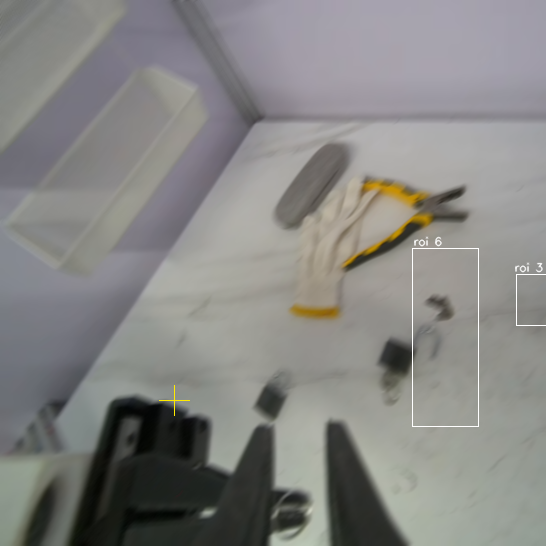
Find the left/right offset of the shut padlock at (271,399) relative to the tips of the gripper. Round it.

1 in left.

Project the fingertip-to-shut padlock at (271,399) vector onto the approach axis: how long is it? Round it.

Around 8 in.

